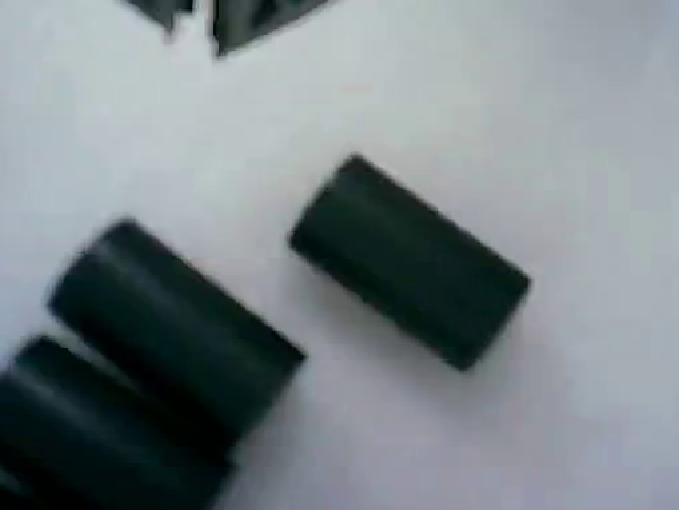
Prompt: Estimate the distance between the camera and the spot at 194,287.
A: 19.8cm B: 40.6cm
Response: A: 19.8cm

Prompt: Guess how far the lone sleeve at 407,261 is from the lens.
A: 12.0cm B: 18.8cm
Response: B: 18.8cm

Prompt: In this photo, does the spot at 143,218 lie less than 10cm from the point the shot was taken from?
A: Yes B: No
Response: B: No

Prompt: Is it the case that the spot at 299,467 lies farther from the camera than the spot at 426,6?
A: Yes B: No
Response: A: Yes

